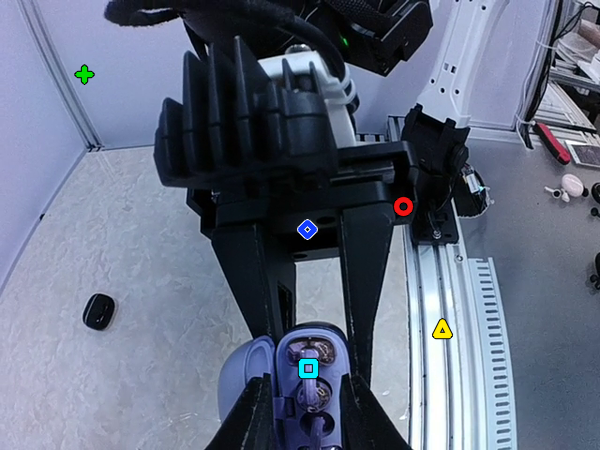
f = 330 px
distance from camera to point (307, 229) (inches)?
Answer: 5.4in
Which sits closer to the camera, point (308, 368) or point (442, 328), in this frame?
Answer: point (308, 368)
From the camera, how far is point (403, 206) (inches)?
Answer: 5.5in
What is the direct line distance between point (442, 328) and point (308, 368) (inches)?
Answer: 12.4in
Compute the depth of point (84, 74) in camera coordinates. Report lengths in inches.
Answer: 23.3in
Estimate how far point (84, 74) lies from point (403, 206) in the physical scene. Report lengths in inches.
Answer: 30.7in
